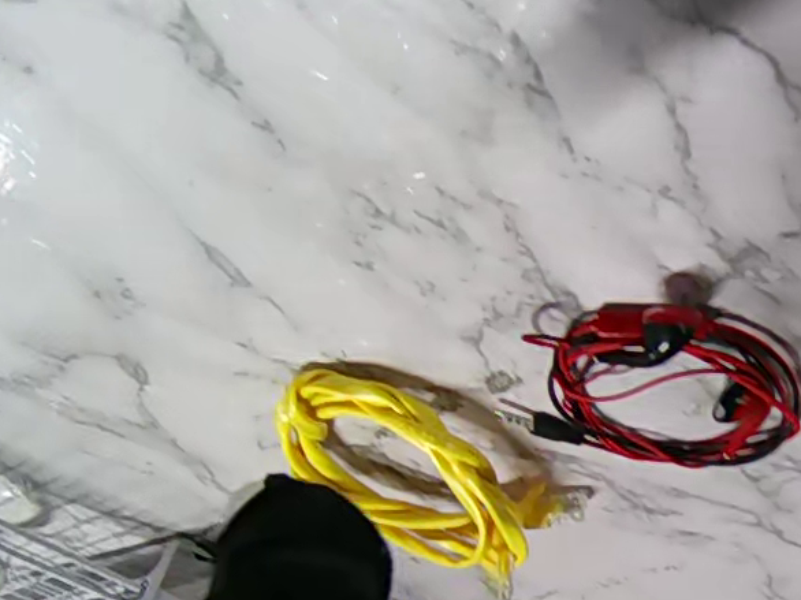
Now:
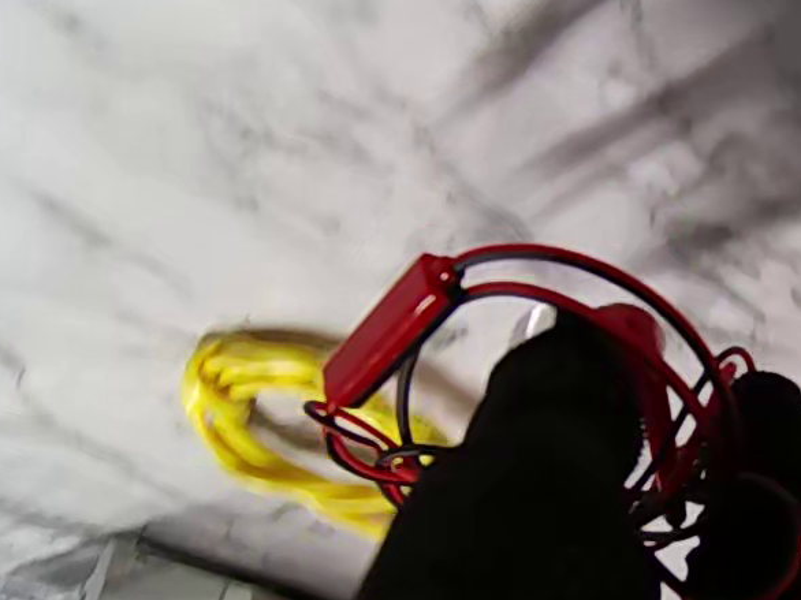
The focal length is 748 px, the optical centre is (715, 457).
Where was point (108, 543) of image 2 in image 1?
[173, 541]
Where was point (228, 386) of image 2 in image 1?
[317, 409]
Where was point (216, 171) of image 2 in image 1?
[346, 239]
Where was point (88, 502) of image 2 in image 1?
[164, 503]
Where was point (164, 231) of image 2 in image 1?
[294, 281]
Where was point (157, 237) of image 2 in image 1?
[287, 284]
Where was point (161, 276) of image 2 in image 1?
[282, 315]
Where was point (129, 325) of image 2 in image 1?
[244, 352]
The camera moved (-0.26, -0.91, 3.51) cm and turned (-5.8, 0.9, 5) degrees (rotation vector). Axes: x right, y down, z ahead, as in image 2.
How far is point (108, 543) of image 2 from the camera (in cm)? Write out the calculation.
In image 1: (173, 541)
Lens distortion: small
With the camera's turn undone = (173, 541) rotated by (5.8, -0.9, -5) degrees = (166, 513)
Shift in x = 166 − 108 = 58 px
Pixels from centre = 166 − 715 = -549 px
Depth = (focal length × move right − pixels from centre × move ahead) / shift = (748 × (-0.26) − (-549) × 3.51) / 58 = (-194.48 − (-1926.99)) / 58 = 1732.51 / 58 = 29.9 cm
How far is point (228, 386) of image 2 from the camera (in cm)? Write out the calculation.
In image 1: (317, 409)
Lens distortion: small
With the camera's turn undone = (317, 409) rotated by (5.8, -0.9, -5) degrees = (292, 368)
Shift in x = 292 − 228 = 64 px
Pixels from centre = 292 − 715 = -423 px
Depth = (focal length × move right − pixels from centre × move ahead) / shift = (748 × (-0.26) − (-423) × 3.51) / 64 = (-194.48 − (-1484.73)) / 64 = 1290.25 / 64 = 20.2 cm
